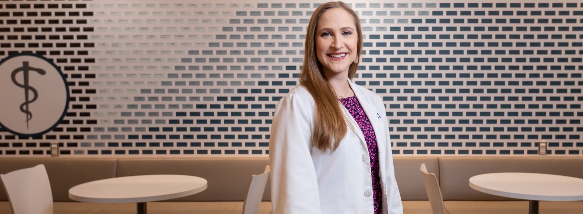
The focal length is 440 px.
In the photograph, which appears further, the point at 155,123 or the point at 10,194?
the point at 155,123

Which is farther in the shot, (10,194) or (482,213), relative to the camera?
(482,213)

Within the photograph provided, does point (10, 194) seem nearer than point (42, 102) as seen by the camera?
Yes

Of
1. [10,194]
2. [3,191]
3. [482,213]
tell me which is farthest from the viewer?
[3,191]

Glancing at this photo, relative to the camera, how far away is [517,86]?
12.8 feet

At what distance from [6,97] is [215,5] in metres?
2.14

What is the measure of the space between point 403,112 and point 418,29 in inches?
29.9

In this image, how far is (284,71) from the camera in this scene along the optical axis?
3995 mm

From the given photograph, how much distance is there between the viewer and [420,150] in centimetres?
401

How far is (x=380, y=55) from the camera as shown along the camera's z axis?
12.9 ft

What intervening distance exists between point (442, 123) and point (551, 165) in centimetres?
98

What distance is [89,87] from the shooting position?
411cm

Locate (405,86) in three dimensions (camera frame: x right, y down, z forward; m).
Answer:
(1.04, -0.19, 3.95)

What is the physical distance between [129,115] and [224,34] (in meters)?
1.16

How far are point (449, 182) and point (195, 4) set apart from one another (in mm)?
2776

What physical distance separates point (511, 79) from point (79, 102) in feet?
13.1

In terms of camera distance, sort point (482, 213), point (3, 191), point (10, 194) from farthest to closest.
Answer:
point (3, 191) → point (482, 213) → point (10, 194)

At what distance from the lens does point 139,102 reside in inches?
161

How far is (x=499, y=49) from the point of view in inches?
153

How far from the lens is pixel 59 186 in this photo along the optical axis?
4.00 m

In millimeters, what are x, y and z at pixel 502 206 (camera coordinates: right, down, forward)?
(1767, 828, 3604)

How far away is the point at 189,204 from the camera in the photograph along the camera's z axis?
3.80 m

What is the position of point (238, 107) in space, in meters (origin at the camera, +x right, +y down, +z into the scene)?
(-0.49, 0.00, 4.05)
